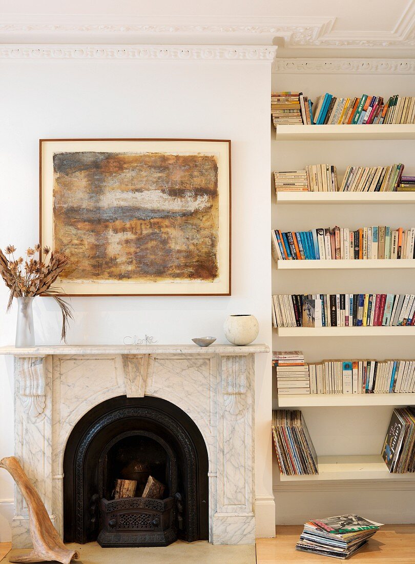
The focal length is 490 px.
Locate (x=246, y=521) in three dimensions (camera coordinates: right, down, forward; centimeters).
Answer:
(22, 133, 271)

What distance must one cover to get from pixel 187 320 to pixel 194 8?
5.44 feet

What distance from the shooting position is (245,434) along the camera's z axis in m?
2.73

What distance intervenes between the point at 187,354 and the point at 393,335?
1232mm

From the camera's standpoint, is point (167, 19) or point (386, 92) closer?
point (167, 19)

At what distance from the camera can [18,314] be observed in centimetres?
266

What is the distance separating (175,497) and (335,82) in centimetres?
274

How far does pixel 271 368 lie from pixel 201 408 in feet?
1.58

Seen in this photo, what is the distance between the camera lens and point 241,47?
2.79 meters

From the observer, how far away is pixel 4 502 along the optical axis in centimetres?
276

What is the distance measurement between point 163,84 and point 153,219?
789 millimetres

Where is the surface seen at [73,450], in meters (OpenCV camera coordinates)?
(-0.76, 0.96, 2.75)

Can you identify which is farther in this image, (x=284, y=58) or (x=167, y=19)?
(x=284, y=58)

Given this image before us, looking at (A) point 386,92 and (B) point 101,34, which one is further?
(A) point 386,92

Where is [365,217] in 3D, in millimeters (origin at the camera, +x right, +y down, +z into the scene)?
(1027, -421, 3160)

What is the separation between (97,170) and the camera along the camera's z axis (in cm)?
278

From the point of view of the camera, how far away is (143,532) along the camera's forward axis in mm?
2693

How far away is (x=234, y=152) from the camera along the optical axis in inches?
111

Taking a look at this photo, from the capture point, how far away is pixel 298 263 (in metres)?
2.90

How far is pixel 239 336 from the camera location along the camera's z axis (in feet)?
8.59

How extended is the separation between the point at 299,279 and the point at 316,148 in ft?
2.80
